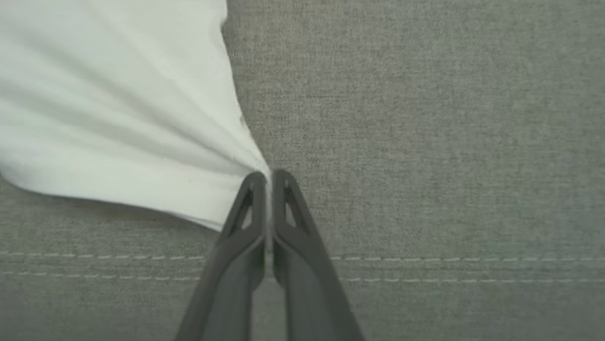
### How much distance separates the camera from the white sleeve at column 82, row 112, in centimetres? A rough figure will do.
It's roughly 12 centimetres from the lens.

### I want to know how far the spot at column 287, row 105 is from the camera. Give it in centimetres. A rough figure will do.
13 centimetres or so.

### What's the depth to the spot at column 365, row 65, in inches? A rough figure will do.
It's roughly 5 inches from the lens.

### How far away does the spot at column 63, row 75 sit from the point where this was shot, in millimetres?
Roughly 120 millimetres.

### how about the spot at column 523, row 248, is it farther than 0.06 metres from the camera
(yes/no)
Yes.

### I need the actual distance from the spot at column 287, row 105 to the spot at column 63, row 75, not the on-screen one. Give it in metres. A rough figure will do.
About 0.08 metres.

